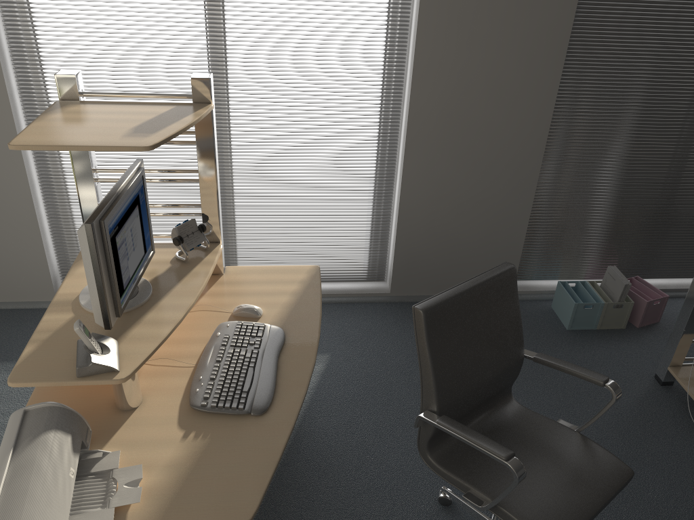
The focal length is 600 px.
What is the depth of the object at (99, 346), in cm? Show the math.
Endpoints: (79, 319), (79, 377)
Physical span ≈ 17.2 cm
Span in the image = 377 − 319 = 58 px
Distance from the camera = focal length × physical span / span in the image = 600 × 17.2 / 58 = 177.9 cm
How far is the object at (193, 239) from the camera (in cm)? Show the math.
Endpoints: (173, 243), (212, 226)
Physical span ≈ 16.7 cm
Span in the image = √((212 − 173)² + (243 − 226)²) = 43 px
Distance from the camera = focal length × physical span / span in the image = 600 × 16.7 / 43 = 233.0 cm
